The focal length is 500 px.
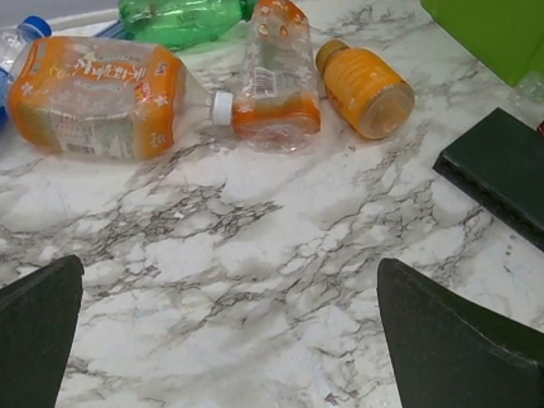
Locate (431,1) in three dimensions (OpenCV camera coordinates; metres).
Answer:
(0.203, -0.258, 0.639)

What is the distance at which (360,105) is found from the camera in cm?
46.5

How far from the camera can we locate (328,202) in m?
0.455

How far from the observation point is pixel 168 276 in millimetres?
398

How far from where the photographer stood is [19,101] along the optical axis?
16.25 inches

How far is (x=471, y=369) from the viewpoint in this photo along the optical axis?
0.087 meters

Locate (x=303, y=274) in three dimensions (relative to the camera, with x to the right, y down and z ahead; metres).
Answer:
(0.026, 0.058, 0.409)

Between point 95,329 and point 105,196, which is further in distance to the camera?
point 105,196

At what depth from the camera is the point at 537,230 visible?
432mm

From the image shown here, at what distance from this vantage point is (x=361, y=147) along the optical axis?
0.499m

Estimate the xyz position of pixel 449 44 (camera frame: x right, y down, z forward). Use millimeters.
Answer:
(217, -194, 612)

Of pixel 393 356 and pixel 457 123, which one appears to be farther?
pixel 457 123

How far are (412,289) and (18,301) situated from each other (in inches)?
3.55

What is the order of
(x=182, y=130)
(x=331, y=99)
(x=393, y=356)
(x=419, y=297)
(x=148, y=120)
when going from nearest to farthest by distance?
1. (x=419, y=297)
2. (x=393, y=356)
3. (x=148, y=120)
4. (x=182, y=130)
5. (x=331, y=99)

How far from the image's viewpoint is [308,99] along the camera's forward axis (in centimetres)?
47.8

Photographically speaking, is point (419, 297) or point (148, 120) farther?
point (148, 120)

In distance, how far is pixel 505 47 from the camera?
55.9 cm

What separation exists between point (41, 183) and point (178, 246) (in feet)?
0.477

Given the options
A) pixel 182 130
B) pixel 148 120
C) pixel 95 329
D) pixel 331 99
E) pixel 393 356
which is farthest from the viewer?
pixel 331 99

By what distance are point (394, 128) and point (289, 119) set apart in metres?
0.110

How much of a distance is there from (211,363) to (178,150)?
0.210m

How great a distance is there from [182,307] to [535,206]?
1.034 ft

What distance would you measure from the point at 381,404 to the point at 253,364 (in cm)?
9.6
